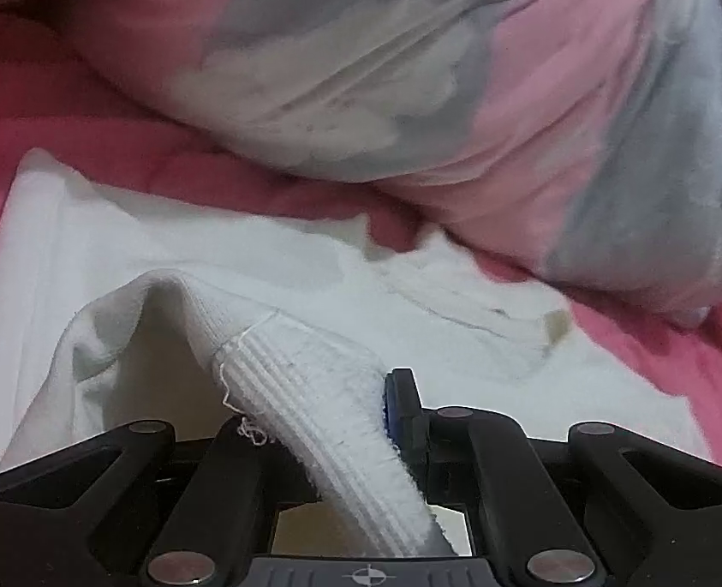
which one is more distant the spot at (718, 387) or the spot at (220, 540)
spot at (718, 387)

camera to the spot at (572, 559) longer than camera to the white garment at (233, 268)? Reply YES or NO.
NO.

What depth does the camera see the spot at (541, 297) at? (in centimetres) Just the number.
45.5

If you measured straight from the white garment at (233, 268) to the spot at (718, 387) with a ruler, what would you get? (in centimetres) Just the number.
56.6

